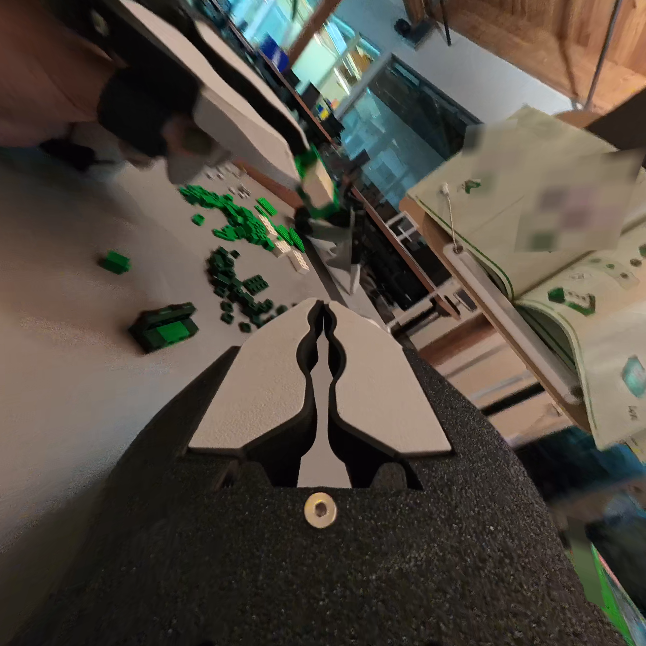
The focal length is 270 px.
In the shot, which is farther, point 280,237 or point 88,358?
point 280,237

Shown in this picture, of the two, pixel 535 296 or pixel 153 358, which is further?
pixel 535 296

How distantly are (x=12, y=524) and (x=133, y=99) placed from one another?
0.518ft

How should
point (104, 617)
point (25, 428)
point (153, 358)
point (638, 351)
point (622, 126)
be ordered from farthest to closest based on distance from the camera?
point (622, 126) > point (638, 351) > point (153, 358) > point (25, 428) > point (104, 617)

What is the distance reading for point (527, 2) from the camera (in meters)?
3.192

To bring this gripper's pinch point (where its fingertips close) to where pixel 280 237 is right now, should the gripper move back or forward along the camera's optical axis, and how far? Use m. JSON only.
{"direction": "forward", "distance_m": 0.240}

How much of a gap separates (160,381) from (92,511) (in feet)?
0.188

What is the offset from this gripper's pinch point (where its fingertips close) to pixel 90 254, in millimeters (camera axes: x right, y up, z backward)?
(-130, 29, -8)

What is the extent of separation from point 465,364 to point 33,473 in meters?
3.811

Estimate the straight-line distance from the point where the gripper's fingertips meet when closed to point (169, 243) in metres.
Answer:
0.143

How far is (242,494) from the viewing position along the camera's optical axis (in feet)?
0.169

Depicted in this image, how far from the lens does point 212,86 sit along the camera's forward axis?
11.6 cm

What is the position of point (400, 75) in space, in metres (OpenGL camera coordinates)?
(1.287, 4.114, -4.499)

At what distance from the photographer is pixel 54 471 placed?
93 mm

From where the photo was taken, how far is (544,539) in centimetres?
4.9

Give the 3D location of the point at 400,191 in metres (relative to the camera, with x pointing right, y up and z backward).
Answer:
(1.247, 2.099, -4.341)

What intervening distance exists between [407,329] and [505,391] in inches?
80.19

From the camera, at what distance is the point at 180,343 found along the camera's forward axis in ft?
0.527

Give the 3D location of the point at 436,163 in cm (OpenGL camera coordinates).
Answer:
(169.7, 238.5, -405.0)

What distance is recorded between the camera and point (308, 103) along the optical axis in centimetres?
375.8

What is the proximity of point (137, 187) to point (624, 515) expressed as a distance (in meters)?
3.876

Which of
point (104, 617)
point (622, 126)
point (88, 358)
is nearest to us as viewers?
point (104, 617)

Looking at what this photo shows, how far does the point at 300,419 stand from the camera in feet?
0.230

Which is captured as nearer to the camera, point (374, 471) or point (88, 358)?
point (374, 471)

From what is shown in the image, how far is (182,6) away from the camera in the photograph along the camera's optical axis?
143 mm

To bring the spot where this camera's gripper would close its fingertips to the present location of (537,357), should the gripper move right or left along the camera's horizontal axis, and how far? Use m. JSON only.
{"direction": "right", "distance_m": 0.224}

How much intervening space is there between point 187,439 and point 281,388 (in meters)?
0.026
